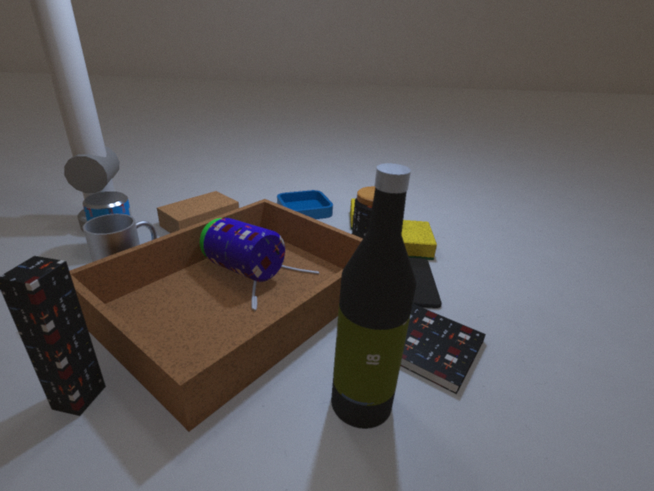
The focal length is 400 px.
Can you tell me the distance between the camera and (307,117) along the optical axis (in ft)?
6.317

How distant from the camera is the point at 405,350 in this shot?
558mm

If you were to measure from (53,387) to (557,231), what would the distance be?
3.330 ft

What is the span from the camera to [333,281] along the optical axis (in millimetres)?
591

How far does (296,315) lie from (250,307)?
0.131 m

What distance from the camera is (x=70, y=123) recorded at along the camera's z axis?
28.73 inches

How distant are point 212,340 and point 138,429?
0.151 metres

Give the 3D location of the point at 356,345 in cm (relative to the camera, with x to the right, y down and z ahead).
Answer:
(3.0, 10.3, 40.8)

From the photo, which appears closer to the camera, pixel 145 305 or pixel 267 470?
pixel 267 470

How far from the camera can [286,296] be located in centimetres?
67.2

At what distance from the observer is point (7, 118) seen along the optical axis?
1.617m

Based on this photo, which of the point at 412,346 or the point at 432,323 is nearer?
the point at 412,346

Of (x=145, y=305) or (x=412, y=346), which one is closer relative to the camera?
(x=412, y=346)

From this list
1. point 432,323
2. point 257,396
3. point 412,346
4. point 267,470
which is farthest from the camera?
point 432,323

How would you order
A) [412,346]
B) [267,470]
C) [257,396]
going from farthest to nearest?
[412,346] → [257,396] → [267,470]

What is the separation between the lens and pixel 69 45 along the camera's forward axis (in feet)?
2.221

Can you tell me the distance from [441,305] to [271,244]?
0.301 meters

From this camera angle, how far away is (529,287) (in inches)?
29.11

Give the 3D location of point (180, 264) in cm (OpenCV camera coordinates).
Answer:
(-26.5, 3.5, 72.0)

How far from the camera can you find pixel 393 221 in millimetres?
359

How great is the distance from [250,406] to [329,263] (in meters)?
0.345

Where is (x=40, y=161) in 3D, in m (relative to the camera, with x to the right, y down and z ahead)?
(-0.857, -0.251, 1.193)

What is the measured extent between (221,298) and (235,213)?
7.60 inches
